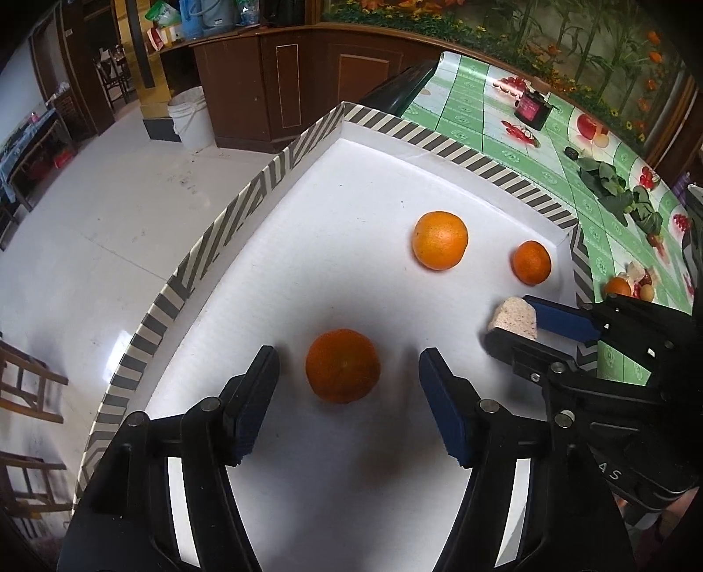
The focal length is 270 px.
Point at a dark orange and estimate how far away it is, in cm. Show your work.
Location: (343, 372)
Endpoints: (306, 377), (378, 354)
Size in pixels = sqrt((378 - 306)**2 + (377 - 354)**2) = 76 px
Physical size ~ 3.1 cm
Distance from the camera = focal length * physical size / size in pixels = 270 * 3.1 / 76 = 11.0 cm
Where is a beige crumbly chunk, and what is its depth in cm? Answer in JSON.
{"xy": [513, 318], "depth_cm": 13.3}
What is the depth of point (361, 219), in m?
0.170
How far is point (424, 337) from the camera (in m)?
0.140
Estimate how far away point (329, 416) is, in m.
0.117
